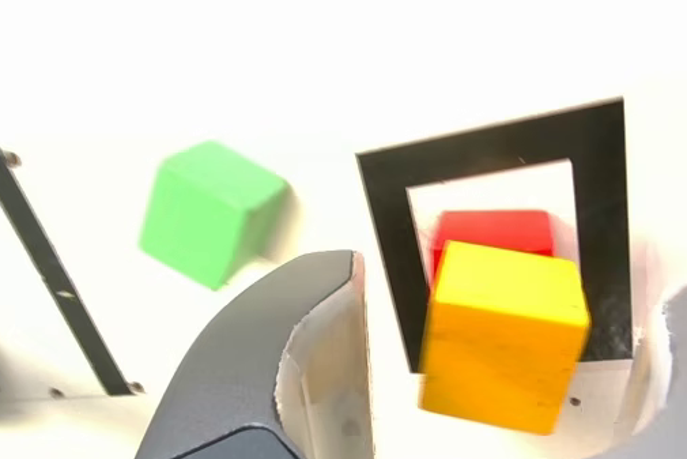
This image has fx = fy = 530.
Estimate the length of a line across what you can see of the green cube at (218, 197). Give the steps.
Physical size ≈ 5.4 cm
Edges: (181, 272), (240, 154)
Size in the image = √((240 − 181)² + (272 − 154)²) = 132 px
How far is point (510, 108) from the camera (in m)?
0.189
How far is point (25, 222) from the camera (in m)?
0.271
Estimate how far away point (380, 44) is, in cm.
19.0
